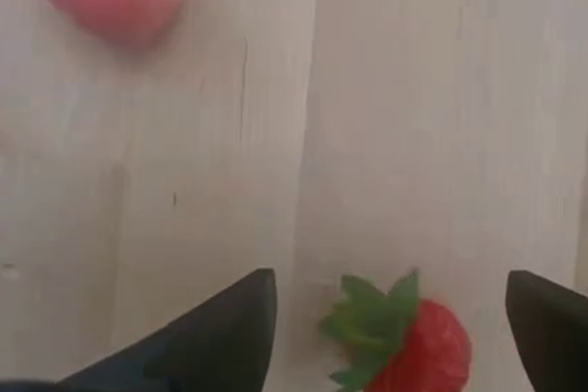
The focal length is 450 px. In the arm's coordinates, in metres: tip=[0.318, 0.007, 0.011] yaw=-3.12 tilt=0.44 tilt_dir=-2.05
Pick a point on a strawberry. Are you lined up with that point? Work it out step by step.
Strawberry: pixel (400, 334)
Where the gripper would land: (365, 292)
Offset right in the image ≈ 0.006 m
Offset up in the image ≈ -0.009 m
Image right, in the arm's axes = (cos(yaw), sin(yaw)) = (cos(-3.12), sin(-3.12)) = (-1.000, -0.022)
Image up, in the arm's axes = (-sin(yaw), cos(yaw)) = (0.022, -1.000)
Move = offset right * image right + offset up * image up = 0.006 * (-1.000, -0.022) + (-0.009) * (0.022, -1.000) = (-0.006, 0.009) m
Goal = tip + move = (0.318, 0.007) + (-0.006, 0.009) = (0.312, 0.016) m
Distance to move = sqrt((-0.006)^2 + 0.009^2) = 0.011 m
Lined up (within 0.02 m)? 0.011 < 0.02, so yes
